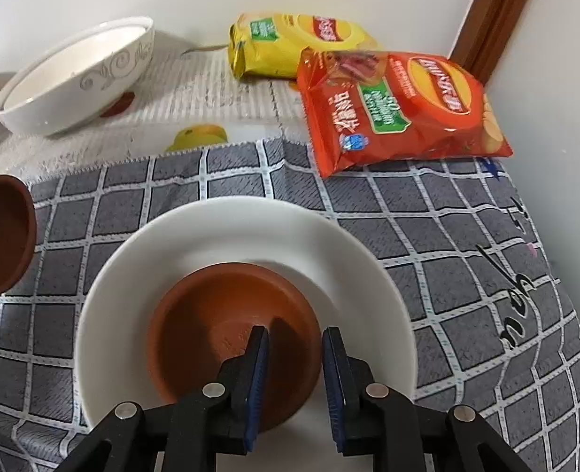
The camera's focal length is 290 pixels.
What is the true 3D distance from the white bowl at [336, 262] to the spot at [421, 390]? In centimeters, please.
About 8.3 cm.
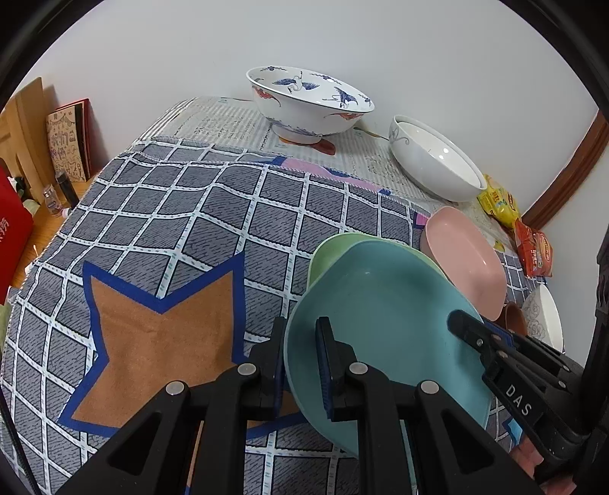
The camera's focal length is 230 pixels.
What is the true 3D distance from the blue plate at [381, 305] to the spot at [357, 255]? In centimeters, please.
About 4.1 cm.
